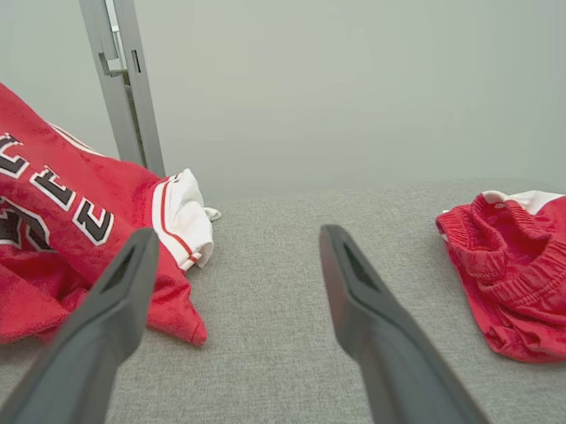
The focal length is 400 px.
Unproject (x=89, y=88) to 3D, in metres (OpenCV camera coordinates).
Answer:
(-0.316, -0.203, 0.622)

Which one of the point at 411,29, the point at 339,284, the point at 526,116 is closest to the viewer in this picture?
the point at 339,284

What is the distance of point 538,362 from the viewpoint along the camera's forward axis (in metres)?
0.24

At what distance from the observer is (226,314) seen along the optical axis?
0.27 meters

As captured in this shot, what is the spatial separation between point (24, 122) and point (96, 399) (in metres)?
0.24

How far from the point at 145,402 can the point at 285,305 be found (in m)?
0.11

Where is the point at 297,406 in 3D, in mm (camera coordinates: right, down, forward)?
(7, 103, 217)

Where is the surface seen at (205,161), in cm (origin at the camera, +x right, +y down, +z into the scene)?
(-13.8, -9.0, 71.3)

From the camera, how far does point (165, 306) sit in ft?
0.80

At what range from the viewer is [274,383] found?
0.23 m

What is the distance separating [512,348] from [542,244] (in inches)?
2.73

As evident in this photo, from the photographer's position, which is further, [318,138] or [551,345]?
[318,138]

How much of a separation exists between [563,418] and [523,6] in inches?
25.19

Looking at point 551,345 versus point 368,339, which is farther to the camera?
point 551,345

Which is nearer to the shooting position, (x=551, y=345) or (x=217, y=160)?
(x=551, y=345)

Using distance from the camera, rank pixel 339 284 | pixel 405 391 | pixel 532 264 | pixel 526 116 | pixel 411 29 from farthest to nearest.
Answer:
1. pixel 526 116
2. pixel 411 29
3. pixel 532 264
4. pixel 339 284
5. pixel 405 391

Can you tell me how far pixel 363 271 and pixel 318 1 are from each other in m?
0.61

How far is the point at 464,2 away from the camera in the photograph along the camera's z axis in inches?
25.13

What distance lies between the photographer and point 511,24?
663 millimetres

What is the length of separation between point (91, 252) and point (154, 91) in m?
0.47

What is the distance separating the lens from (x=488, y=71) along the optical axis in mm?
695

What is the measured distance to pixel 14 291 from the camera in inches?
8.94

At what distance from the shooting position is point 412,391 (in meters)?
0.07
